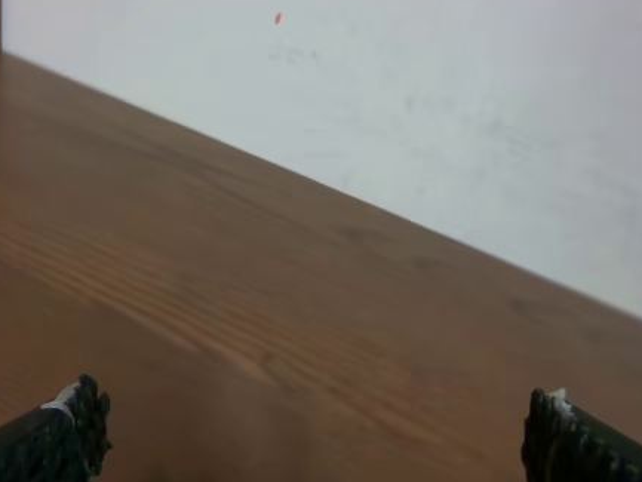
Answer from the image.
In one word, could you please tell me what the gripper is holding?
Nothing

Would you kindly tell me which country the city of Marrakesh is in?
Marrakesh is in Morocco.

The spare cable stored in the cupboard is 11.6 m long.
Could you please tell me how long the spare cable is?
The spare cable is 11.6 m long.

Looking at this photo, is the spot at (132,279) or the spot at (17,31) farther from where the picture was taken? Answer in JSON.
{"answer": "spot at (17,31)"}

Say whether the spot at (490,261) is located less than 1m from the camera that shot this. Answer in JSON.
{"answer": true}

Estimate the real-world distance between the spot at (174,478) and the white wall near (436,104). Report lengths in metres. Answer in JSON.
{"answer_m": 0.473}

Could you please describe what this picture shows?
A brown wood-grain surface meets a pale, lightly marked surface with a small red mark on it, and two dark gripper tips are visible at the bottom corners.

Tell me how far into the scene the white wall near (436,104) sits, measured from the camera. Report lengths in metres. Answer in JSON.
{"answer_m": 0.563}

